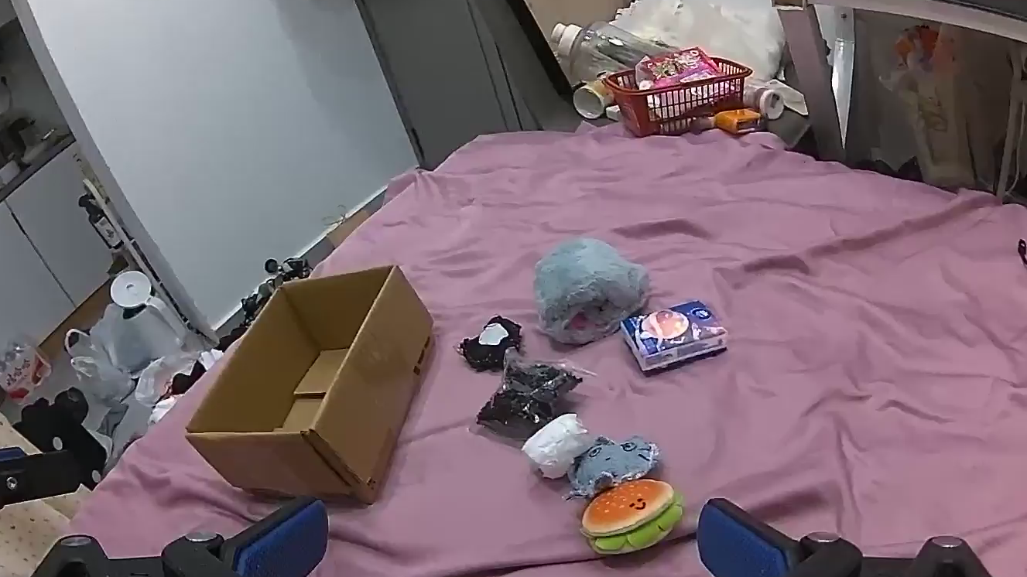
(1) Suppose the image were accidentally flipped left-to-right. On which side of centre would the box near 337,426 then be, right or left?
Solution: Right
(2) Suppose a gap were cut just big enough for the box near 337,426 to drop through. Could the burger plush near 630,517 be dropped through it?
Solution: Yes
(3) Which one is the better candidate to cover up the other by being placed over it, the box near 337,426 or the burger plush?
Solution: The box
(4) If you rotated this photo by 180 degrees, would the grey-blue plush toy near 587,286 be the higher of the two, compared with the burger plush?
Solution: No
